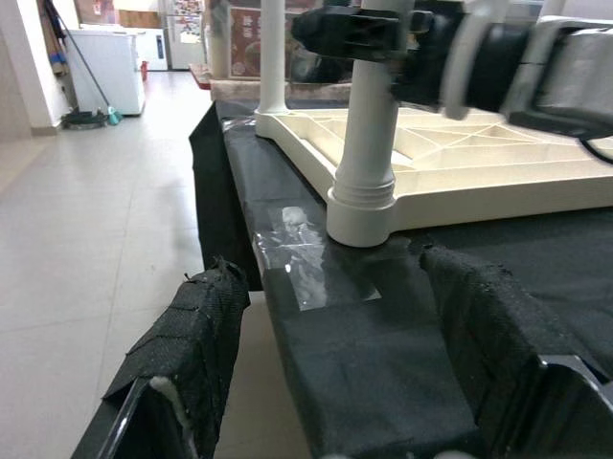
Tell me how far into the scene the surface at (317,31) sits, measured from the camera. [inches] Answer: 8.2
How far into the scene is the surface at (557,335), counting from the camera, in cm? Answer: 6.4
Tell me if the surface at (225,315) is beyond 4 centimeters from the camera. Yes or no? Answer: Yes
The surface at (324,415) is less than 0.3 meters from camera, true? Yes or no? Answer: Yes
